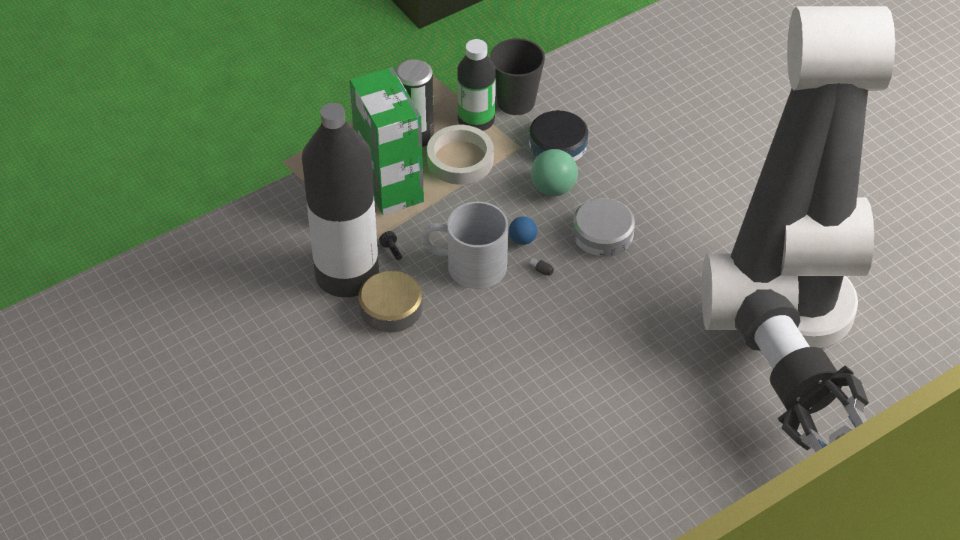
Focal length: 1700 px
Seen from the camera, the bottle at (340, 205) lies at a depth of seven feet.
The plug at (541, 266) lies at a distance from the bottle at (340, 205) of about one foot.
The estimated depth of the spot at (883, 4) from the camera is nine feet.
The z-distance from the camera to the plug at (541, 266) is eight feet.
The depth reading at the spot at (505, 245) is eight feet.
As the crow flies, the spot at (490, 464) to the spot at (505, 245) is one foot.
